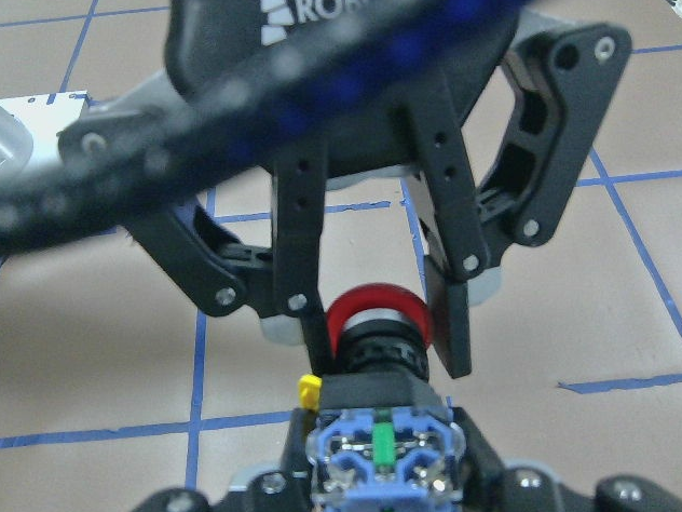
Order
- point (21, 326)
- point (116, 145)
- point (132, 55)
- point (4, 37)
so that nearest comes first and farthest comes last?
1. point (116, 145)
2. point (21, 326)
3. point (132, 55)
4. point (4, 37)

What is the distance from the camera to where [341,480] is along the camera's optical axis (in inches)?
4.43

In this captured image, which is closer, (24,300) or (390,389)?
(390,389)

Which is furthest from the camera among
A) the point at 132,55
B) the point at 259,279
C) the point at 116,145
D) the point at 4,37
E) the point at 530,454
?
the point at 4,37

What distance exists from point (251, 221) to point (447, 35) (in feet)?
1.630

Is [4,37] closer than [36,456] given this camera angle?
No

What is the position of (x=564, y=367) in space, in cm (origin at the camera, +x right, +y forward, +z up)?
(21.2, 47.3, -10.6)

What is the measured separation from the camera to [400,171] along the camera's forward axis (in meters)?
0.131

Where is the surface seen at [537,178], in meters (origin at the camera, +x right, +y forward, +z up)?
(0.054, 0.139, 0.021)

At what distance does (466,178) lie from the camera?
12.9 cm

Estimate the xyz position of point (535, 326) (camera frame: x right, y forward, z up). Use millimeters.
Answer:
(194, 498, -70)

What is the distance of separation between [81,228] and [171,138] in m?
0.028

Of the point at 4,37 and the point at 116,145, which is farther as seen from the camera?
the point at 4,37

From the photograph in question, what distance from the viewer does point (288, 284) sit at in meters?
0.137

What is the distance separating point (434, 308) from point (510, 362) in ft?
1.143

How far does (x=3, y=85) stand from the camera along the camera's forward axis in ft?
2.519

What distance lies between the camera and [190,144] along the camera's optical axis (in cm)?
11.4

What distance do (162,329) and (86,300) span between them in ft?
0.322

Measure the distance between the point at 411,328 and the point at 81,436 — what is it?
426 mm

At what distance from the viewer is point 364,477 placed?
0.113m

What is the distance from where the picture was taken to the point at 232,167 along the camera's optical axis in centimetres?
11.8

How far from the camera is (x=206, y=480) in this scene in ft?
1.429

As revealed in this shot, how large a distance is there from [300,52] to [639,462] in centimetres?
46.5
